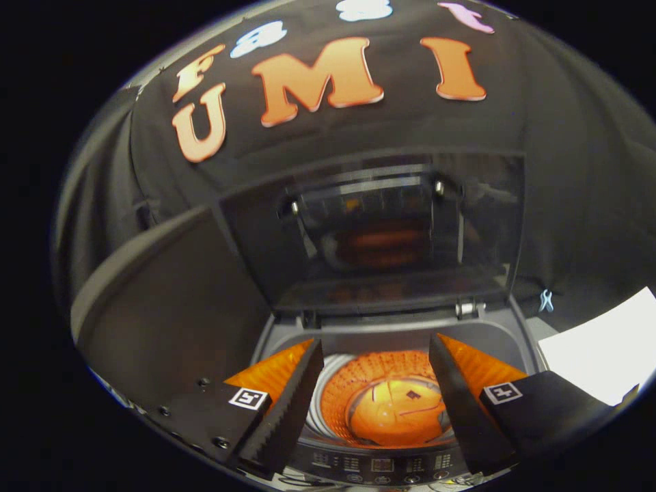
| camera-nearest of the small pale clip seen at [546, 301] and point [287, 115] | point [287, 115] |
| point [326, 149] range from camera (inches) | 23.1 |
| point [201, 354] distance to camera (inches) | 9.0 |
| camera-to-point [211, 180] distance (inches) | 29.1 |
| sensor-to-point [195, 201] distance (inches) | 32.2 |
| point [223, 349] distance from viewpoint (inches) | 10.7 |
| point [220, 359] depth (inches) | 10.1 |
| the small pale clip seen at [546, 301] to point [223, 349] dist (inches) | 52.7 |
